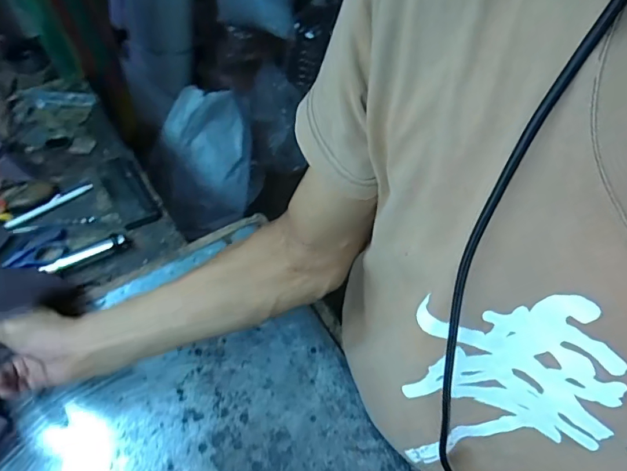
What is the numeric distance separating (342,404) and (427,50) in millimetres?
407

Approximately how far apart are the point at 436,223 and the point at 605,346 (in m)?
0.10

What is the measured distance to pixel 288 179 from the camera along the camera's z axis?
1793 millimetres

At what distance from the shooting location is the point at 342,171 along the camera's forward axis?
1.028 ft

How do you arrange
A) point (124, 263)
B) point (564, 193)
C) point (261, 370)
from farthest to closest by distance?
point (124, 263), point (261, 370), point (564, 193)

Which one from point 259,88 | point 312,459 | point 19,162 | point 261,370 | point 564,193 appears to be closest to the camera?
point 564,193

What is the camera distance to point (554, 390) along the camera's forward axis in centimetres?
26.5

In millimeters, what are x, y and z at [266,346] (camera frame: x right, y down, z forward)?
(-57, 134, 560)

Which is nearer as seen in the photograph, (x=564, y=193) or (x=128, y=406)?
(x=564, y=193)

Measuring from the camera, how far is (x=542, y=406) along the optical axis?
28.3 cm

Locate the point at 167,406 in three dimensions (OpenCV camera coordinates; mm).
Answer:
(-163, 192, 518)

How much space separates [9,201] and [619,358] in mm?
790

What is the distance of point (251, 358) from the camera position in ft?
1.81

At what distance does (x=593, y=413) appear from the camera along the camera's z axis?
0.821ft

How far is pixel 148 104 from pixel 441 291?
1.78 m

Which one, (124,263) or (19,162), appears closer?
(124,263)

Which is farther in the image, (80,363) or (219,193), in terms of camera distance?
(219,193)

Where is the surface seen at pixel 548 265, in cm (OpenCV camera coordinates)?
(11.3, 1.5, 22.3)

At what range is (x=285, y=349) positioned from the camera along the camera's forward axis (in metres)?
0.56

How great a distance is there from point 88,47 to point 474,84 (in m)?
1.57

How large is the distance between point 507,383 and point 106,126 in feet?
2.70

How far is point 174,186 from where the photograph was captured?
131.9cm

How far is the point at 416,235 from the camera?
29.0cm
